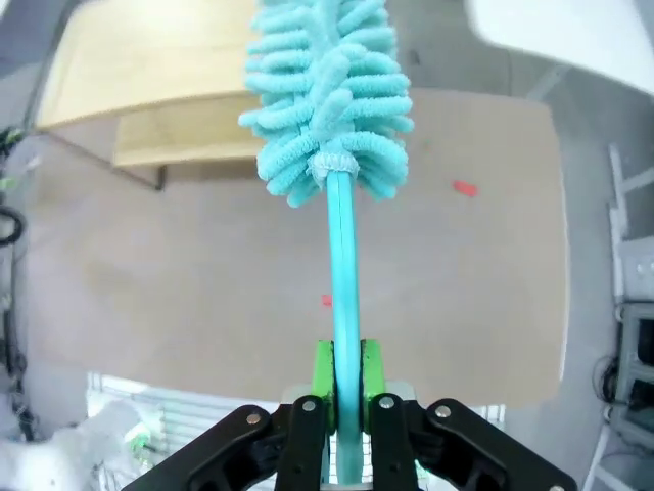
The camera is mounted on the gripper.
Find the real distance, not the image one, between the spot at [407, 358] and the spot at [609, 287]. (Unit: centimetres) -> About 140.0 centimetres
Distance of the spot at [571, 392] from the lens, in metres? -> About 1.336 metres
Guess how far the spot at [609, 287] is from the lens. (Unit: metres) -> About 1.354 metres
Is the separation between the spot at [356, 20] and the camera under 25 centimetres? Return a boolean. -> True
